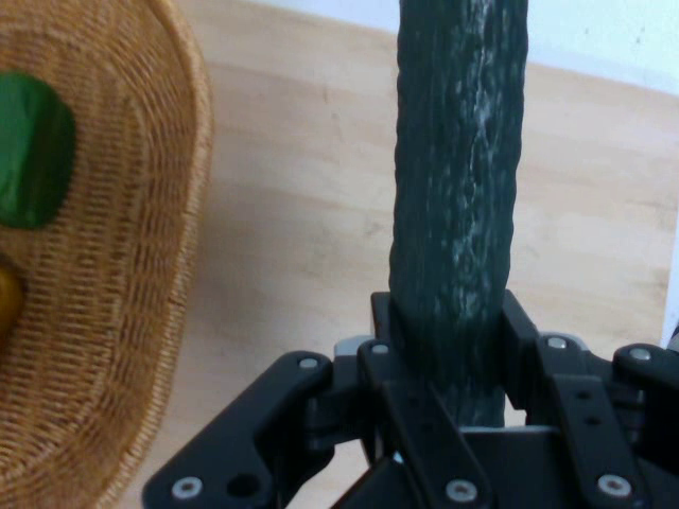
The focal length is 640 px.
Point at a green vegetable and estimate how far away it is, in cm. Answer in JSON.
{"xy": [32, 148], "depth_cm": 33.2}
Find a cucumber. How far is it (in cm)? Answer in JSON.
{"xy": [458, 202], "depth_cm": 16.3}
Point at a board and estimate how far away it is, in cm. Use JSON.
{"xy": [297, 233], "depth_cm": 39.4}
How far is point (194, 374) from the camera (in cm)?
37.9
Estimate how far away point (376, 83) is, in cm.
41.1
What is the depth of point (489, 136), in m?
0.159
